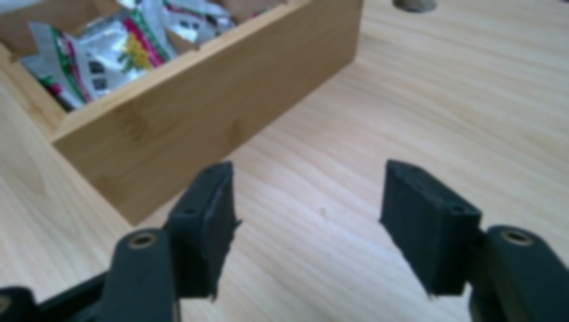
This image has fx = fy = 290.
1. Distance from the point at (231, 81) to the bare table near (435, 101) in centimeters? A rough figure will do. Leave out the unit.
16
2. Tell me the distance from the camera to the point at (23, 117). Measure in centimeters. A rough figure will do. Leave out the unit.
24
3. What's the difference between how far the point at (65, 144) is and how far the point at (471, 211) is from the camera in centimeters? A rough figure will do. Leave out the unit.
5
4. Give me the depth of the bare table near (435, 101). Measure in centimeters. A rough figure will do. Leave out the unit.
23
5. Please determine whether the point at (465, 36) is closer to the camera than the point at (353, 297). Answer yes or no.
No
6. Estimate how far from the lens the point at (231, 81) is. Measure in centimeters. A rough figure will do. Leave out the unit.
17
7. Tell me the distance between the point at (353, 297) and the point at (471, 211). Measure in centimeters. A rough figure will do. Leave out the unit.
9
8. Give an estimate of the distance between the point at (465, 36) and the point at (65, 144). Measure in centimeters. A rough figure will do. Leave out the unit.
34
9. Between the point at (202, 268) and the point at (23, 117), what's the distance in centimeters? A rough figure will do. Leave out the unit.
27
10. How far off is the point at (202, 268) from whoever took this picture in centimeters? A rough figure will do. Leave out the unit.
7
